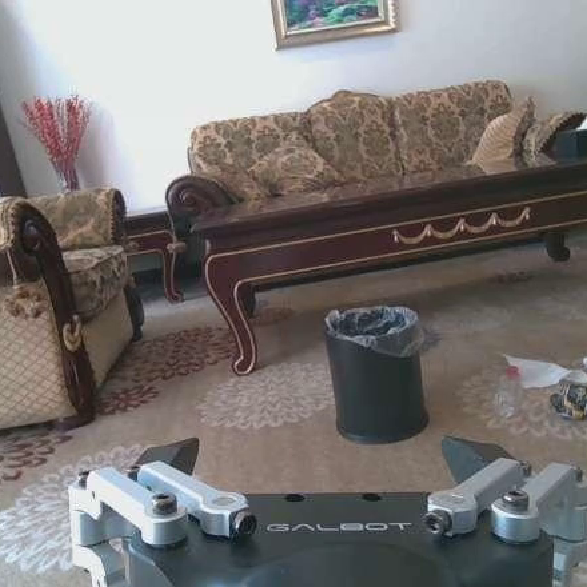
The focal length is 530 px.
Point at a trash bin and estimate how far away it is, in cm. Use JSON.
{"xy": [376, 340], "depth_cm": 114.3}
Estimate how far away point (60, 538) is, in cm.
104.0
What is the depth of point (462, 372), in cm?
150.5
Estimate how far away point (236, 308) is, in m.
1.68
